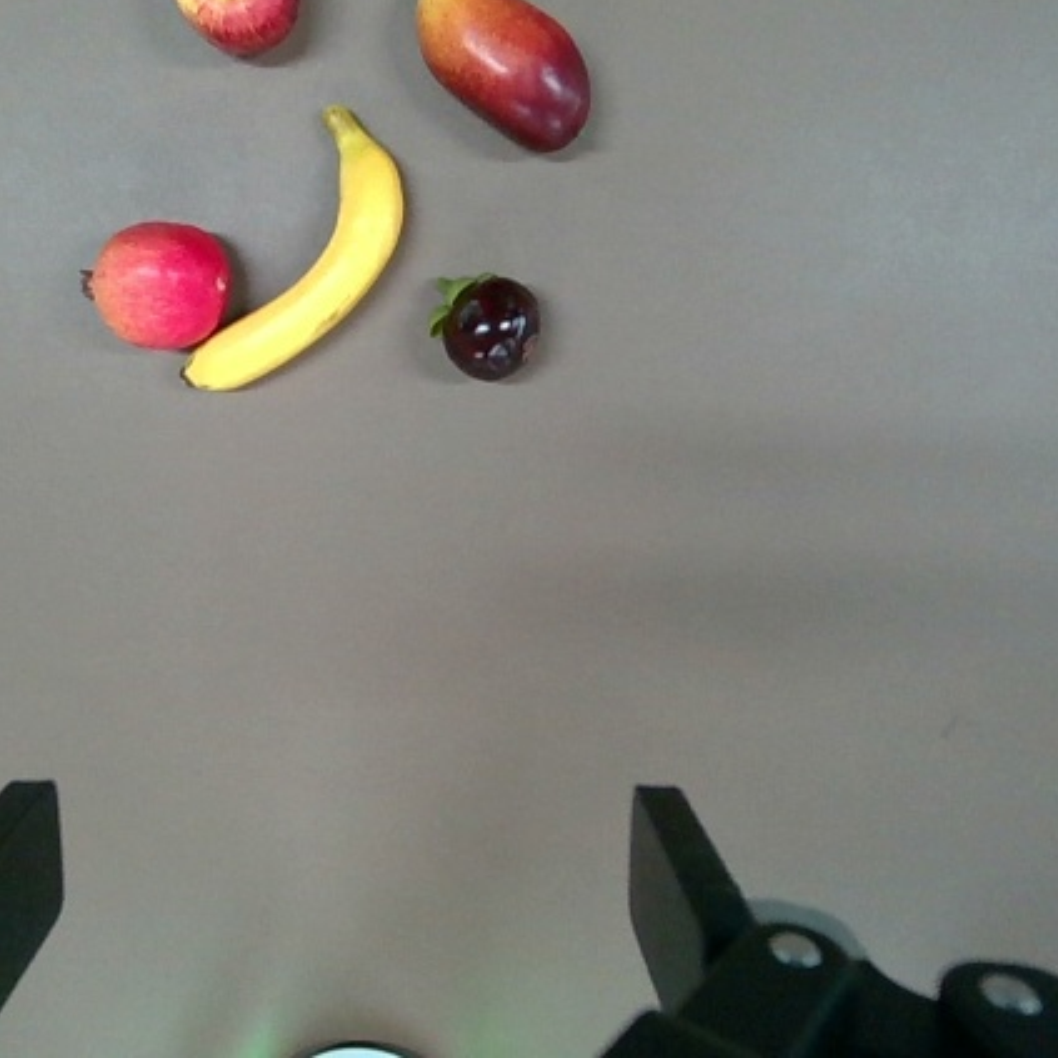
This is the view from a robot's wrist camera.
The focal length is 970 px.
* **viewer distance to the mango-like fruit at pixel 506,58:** 53.2 cm
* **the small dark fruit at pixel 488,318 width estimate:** 6.5 cm
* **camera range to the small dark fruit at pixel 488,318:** 56.0 cm
